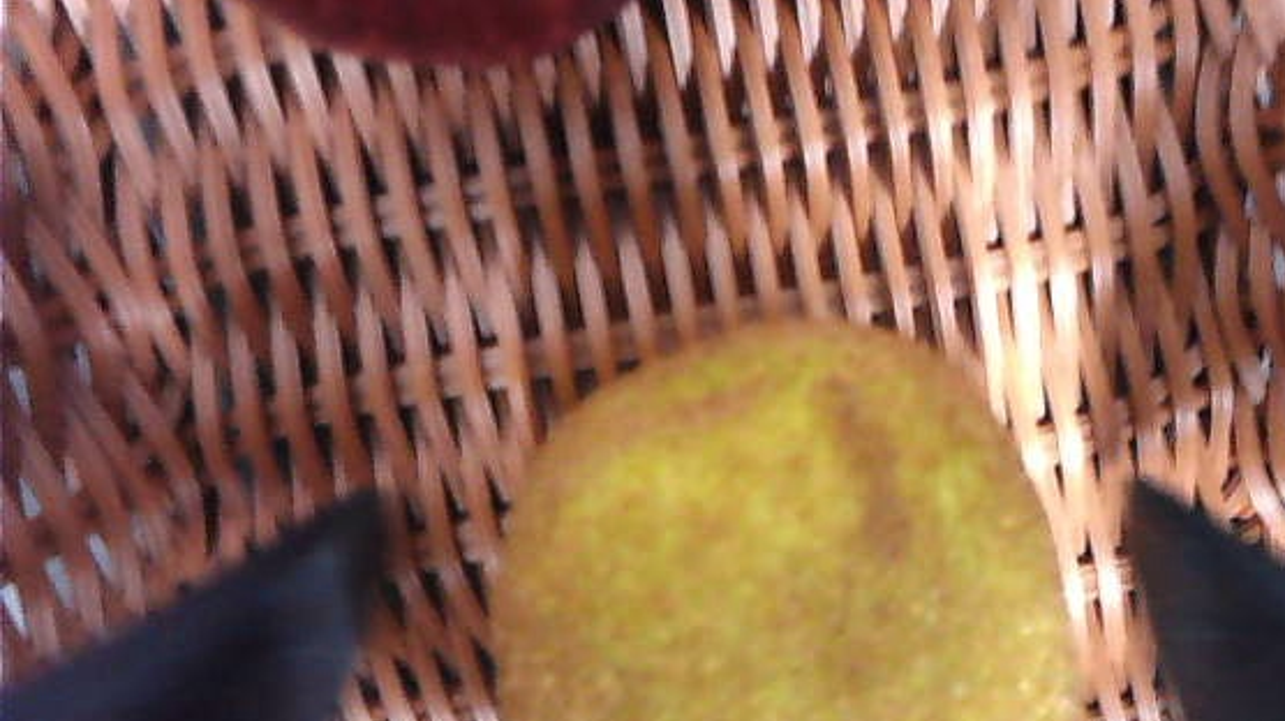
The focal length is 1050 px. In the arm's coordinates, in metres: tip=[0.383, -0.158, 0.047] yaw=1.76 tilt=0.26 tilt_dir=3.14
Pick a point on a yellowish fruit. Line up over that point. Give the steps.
Yellowish fruit: pixel (789, 592)
Spot straight below the gripper: (765, 510)
Error right in the picture ~ 0.000 m
Error up in the picture ~ 0.005 m (as if seen from straight overhead; perspective puts the point's pixel below the landing spot)
Picture right, in the arm's axes = (cos(yaw), sin(yaw)) = (cos(1.76), sin(1.76)) = (-0.188, 0.982)
Picture up, in the arm's axes = (-sin(yaw), cos(yaw)) = (-0.982, -0.188)
Move = error right * picture right + error up * picture up = 0.000 * (-0.188, 0.982) + 0.005 * (-0.982, -0.188) = (-0.005, -0.001) m
Goal = tip + move = (0.383, -0.158) + (-0.005, -0.001) = (0.378, -0.159) m
Length of the move = sqrt((-0.005)**2 + (-0.001)**2) = 0.005 m
Lined up to begin with (within 0.02 m)? 0.005 < 0.02, so yes
